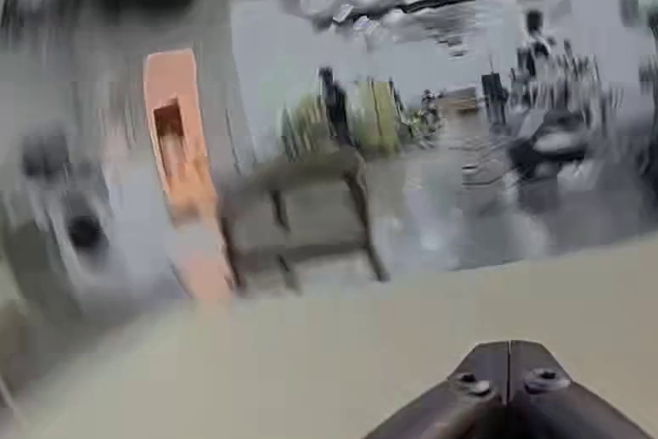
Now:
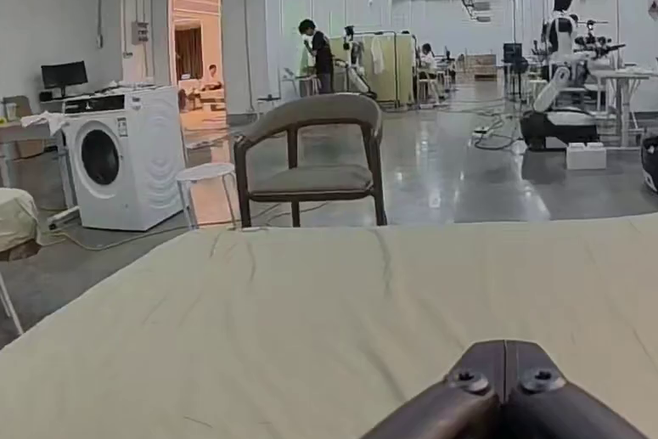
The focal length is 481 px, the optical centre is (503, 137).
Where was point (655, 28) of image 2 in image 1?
[630, 39]
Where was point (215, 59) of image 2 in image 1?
[195, 129]
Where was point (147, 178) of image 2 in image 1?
[137, 256]
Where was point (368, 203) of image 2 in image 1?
[362, 256]
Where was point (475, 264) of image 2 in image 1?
[485, 317]
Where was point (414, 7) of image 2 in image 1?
[388, 51]
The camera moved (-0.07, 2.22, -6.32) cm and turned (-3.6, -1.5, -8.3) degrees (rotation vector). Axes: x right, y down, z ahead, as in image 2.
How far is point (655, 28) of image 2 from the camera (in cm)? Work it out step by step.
In image 1: (630, 39)
Lens distortion: too large to triangulate
Depth by eye ≈ 623.0 cm
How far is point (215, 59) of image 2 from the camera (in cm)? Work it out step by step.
In image 1: (195, 129)
Lens distortion: too large to triangulate
Depth by eye ≈ 708.9 cm
